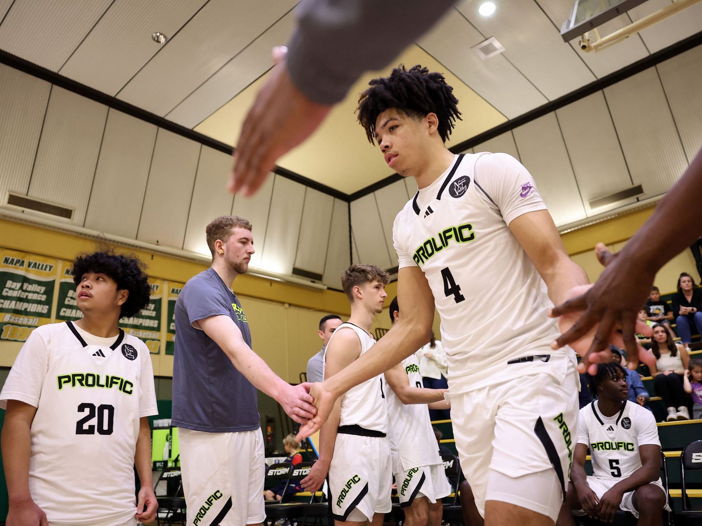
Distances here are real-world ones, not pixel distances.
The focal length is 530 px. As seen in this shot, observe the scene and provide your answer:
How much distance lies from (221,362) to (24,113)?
865 centimetres

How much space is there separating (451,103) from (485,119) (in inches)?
411

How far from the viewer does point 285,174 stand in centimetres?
1363

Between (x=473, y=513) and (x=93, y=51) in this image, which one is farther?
(x=93, y=51)

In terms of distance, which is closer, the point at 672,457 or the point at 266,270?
the point at 672,457

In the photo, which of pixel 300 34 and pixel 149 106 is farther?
pixel 149 106

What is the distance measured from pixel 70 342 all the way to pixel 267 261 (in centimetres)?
1050

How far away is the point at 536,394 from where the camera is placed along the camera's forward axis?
1.75m

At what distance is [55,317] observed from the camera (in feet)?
31.0

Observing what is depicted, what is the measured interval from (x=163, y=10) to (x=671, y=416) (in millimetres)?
9429

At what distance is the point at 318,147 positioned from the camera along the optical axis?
42.3ft

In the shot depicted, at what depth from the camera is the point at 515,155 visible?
41.3ft

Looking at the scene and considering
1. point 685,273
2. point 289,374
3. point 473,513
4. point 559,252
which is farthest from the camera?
point 289,374

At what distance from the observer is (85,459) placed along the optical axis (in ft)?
8.97

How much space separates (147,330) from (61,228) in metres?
2.46

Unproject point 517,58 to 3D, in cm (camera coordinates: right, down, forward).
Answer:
(331, -406, 1041)

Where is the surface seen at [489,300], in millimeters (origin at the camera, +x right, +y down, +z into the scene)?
(528, 143, 1999)

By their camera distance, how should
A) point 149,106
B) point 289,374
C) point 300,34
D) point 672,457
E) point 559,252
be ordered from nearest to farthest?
point 300,34 → point 559,252 → point 672,457 → point 149,106 → point 289,374

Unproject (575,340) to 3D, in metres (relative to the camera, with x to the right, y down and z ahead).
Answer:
(0.49, 0.17, 1.14)

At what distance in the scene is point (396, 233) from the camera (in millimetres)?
2446

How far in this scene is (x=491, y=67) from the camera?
1054 centimetres

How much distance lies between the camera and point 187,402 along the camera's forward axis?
3030mm

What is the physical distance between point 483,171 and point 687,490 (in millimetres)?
4140
